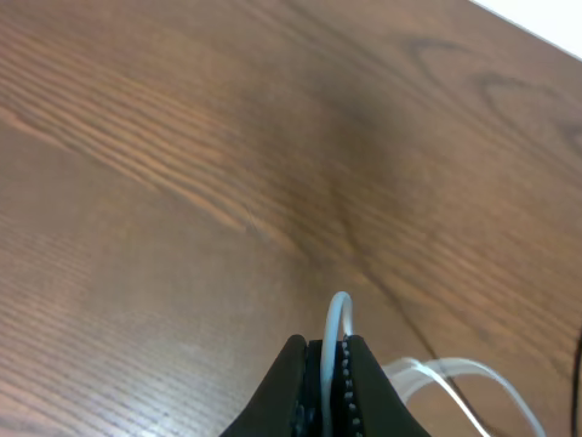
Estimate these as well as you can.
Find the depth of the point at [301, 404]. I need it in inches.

2.8

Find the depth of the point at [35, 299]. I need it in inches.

12.2

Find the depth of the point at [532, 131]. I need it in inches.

15.5

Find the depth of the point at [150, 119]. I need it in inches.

13.9

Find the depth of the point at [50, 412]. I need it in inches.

11.5

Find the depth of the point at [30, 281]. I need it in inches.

12.3

